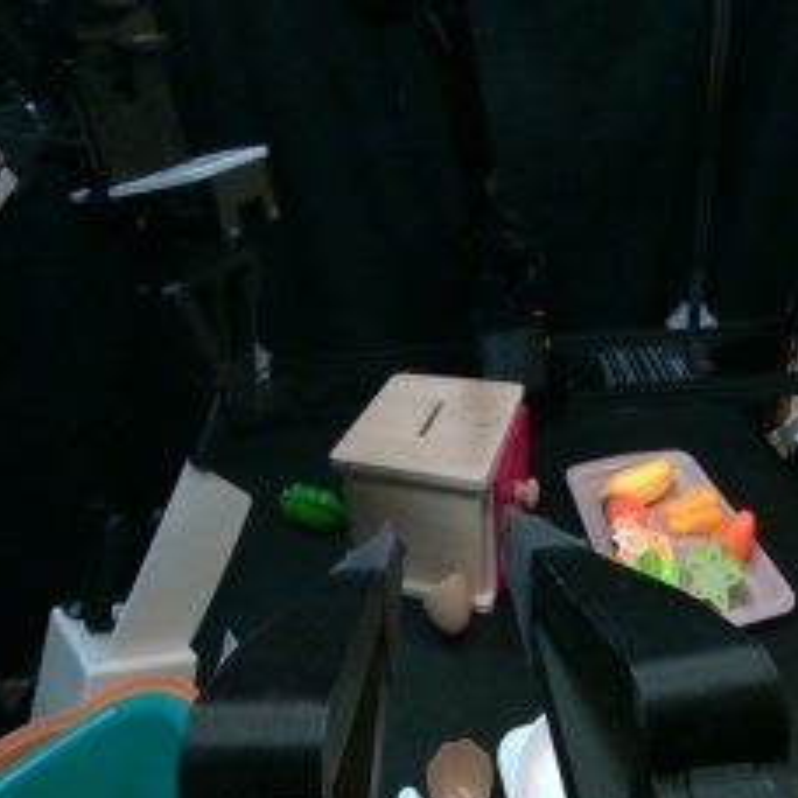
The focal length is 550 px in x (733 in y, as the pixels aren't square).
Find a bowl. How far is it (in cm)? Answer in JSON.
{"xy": [460, 771], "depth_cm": 37.3}
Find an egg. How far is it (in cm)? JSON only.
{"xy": [449, 603], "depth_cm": 47.0}
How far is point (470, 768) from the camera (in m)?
0.373
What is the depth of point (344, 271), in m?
0.900
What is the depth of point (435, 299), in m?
0.918
